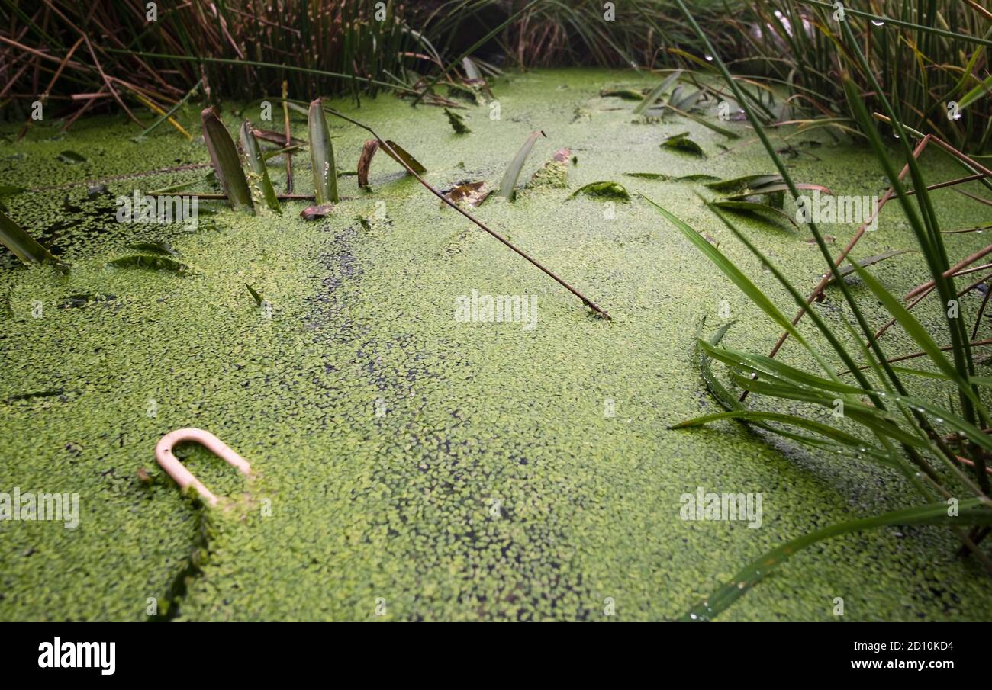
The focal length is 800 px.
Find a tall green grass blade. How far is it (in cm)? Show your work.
Location: (728, 270)
Endpoints: (639, 194), (802, 339)
Apparent size = √((802 - 639)² + (339 - 194)²) = 218 px
Physical size ≈ 16.2 cm
Distance = focal length · physical size / apparent size = 800 · 16.2 / 218 = 59.4 cm
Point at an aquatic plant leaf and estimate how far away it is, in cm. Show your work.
Location: (776, 418)
Endpoints: (668, 428), (889, 463)
Apparent size = √((889 - 668)² + (463 - 428)²) = 224 px
Physical size ≈ 17.4 cm
Distance = focal length · physical size / apparent size = 800 · 17.4 / 224 = 62.1 cm
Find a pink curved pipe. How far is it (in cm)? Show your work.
Location: (185, 473)
Endpoints: (155, 449), (250, 470)
Apparent size = √((250 - 155)² + (470 - 449)²) = 97 px
Physical size ≈ 7.6 cm
Distance = focal length · physical size / apparent size = 800 · 7.6 / 97 = 62.7 cm
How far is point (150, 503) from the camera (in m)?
0.596
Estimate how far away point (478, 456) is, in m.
0.644
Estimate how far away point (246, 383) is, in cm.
72.5
